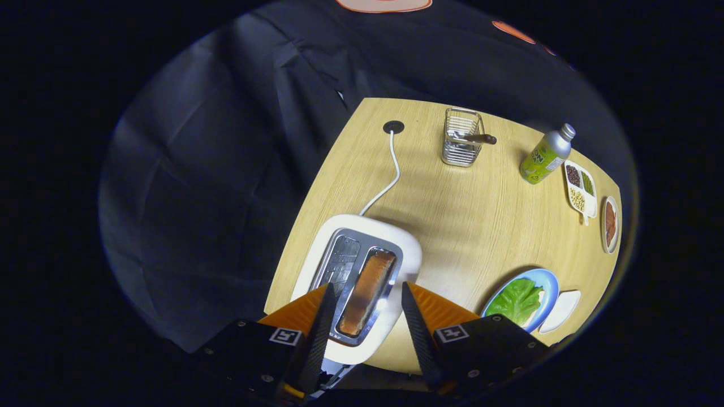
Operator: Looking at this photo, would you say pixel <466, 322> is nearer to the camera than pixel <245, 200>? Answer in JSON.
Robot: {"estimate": true}
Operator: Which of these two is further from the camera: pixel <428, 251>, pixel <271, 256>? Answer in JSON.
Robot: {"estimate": "pixel <271, 256>"}
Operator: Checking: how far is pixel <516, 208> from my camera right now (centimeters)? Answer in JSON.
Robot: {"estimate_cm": 29.4}
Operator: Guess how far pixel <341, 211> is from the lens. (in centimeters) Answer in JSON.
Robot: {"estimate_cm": 40.2}
